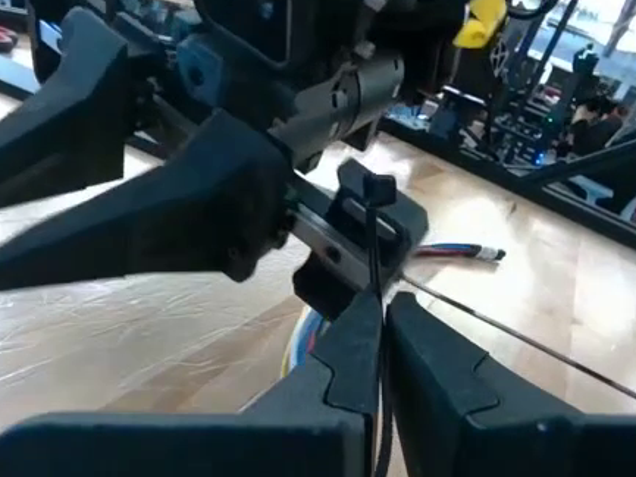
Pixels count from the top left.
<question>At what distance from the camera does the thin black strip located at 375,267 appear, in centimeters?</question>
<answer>Depth: 14.0 cm.</answer>
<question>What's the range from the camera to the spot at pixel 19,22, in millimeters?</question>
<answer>The camera is 495 mm from the spot at pixel 19,22.</answer>
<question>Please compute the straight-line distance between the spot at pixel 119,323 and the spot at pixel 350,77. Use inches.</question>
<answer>4.9 in or so.</answer>
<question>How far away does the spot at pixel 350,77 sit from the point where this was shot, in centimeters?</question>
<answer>Close to 17.8 cm.</answer>
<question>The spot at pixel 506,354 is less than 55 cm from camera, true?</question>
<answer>yes</answer>
